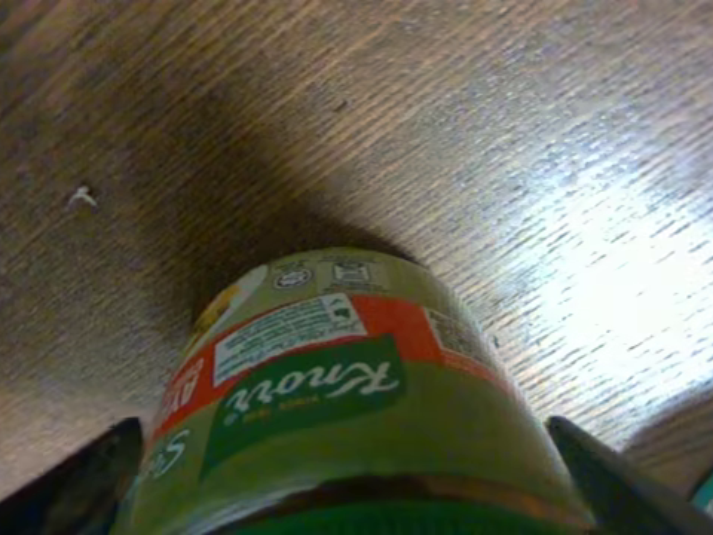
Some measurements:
more remote of the point at 61,274 and the green-lidded Knorr jar at 321,370: The point at 61,274
larger camera distance the point at 250,366 or the point at 247,138: The point at 247,138
distance camera to the point at 608,161: 9.8 cm
measured depth of the point at 385,199: 9.6 cm
